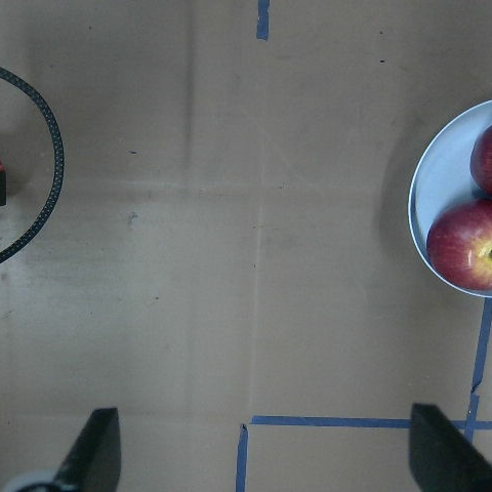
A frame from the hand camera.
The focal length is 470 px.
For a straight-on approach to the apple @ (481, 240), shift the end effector 19.6 centimetres to the right and 4.2 centimetres up.
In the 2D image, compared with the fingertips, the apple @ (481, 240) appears higher.
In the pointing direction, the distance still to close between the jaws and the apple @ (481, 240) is 23.2 centimetres.
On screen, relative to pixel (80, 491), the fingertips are higher.
